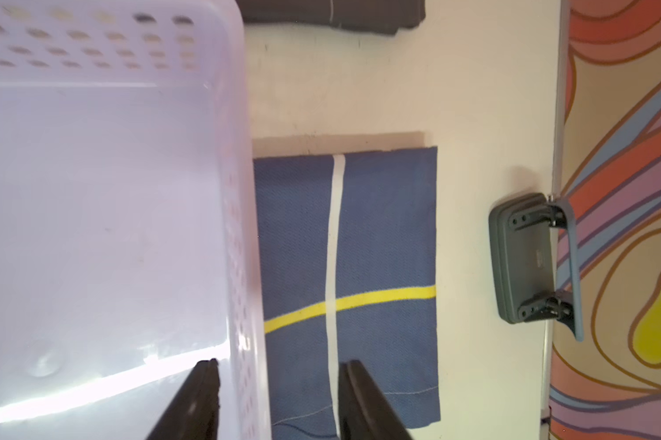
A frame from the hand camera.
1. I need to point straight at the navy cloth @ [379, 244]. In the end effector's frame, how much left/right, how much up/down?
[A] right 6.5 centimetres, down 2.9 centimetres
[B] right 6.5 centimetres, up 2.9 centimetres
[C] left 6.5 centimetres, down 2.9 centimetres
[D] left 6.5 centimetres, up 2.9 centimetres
[A]
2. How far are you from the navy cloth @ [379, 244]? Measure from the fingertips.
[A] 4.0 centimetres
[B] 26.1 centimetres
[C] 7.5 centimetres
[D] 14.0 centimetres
[D]
